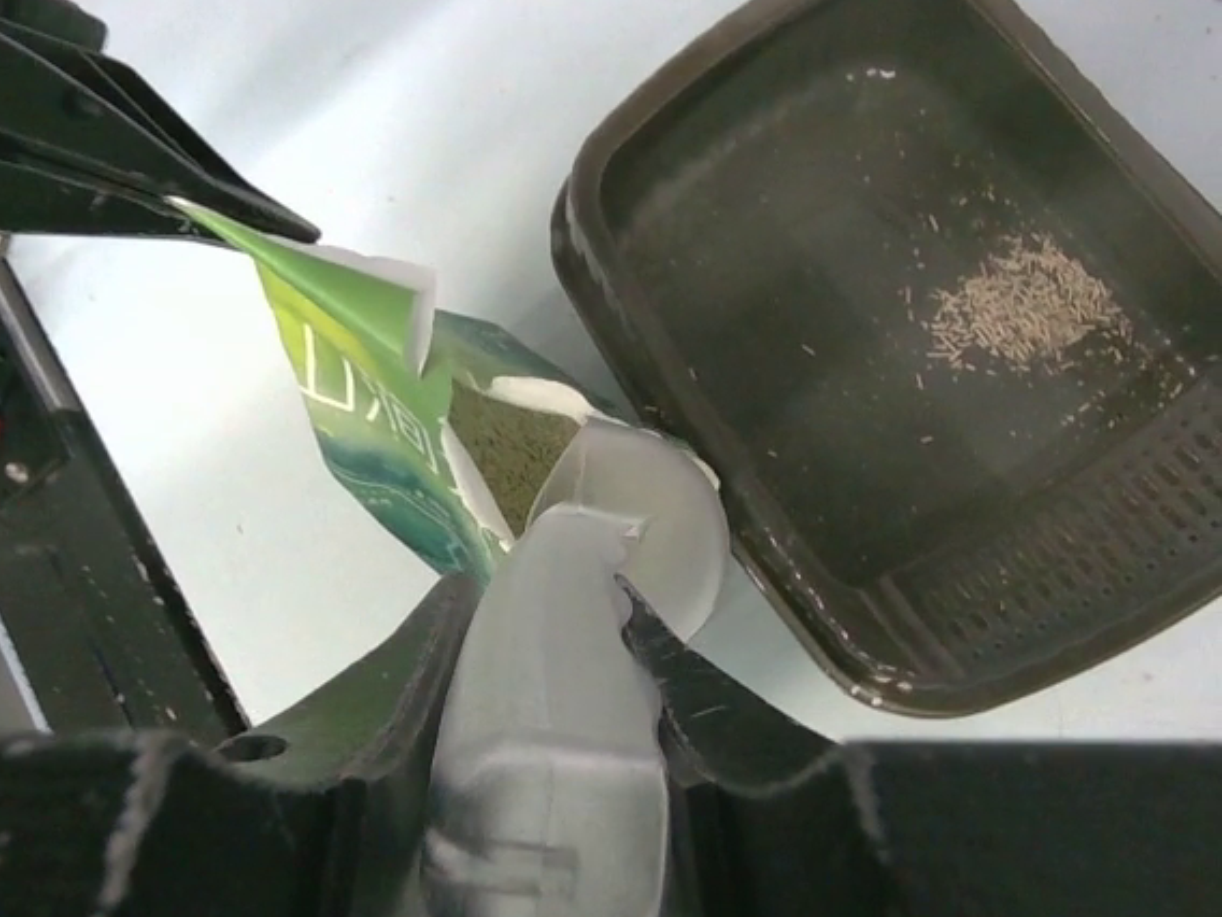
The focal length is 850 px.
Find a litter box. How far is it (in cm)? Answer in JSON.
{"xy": [870, 252], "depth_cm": 47.7}
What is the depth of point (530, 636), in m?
0.111
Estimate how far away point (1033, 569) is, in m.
0.369
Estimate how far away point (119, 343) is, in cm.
61.6
